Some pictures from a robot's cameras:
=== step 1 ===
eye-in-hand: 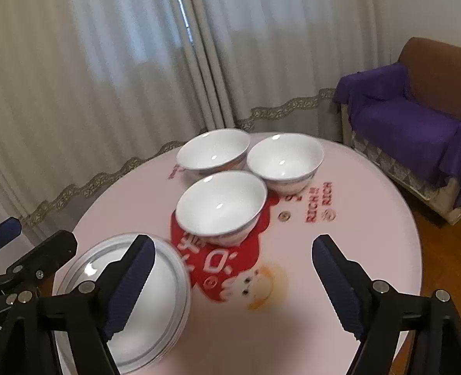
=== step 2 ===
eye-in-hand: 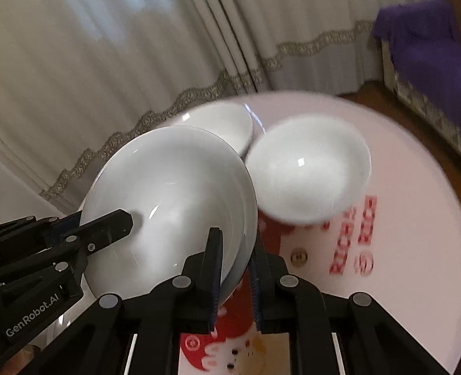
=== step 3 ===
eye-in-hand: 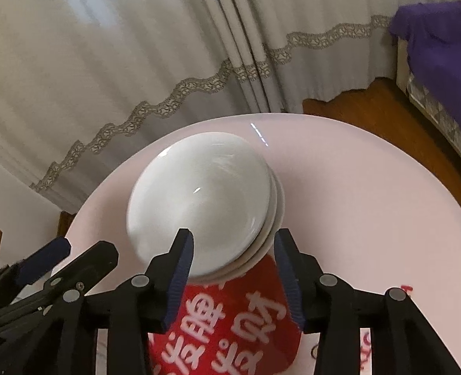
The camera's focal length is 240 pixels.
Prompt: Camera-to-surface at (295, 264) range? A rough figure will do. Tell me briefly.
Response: That's 4 inches.

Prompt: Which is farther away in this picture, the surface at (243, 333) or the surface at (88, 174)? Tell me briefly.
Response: Looks like the surface at (88, 174).

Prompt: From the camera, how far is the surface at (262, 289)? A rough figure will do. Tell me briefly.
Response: The camera is 8 inches from the surface at (262, 289).

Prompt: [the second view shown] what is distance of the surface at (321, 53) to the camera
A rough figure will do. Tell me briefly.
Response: It's roughly 38 inches from the lens.

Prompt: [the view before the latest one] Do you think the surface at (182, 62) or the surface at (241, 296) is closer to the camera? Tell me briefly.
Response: the surface at (241, 296)

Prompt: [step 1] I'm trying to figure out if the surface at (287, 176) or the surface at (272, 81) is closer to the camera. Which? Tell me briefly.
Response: The surface at (287, 176) is nearer.

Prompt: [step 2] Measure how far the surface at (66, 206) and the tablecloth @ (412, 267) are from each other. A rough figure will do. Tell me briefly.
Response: I'd say 64 inches.

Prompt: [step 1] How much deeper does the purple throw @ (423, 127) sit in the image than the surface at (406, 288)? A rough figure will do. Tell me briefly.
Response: by 27 inches

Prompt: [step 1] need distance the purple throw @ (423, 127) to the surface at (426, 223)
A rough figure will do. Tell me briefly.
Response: It's about 18 inches.

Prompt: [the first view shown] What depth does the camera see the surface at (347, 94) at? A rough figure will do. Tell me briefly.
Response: That's 44 inches.

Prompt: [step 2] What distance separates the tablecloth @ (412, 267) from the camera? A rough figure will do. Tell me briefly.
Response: Roughly 6 inches from the viewpoint.

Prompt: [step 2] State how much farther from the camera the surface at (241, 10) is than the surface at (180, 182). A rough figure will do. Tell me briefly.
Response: by 23 inches

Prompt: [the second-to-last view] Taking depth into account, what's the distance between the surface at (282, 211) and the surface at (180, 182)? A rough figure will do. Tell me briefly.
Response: Roughly 4 inches in a straight line.

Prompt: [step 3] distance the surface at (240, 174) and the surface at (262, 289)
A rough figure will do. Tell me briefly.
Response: About 4 inches apart.

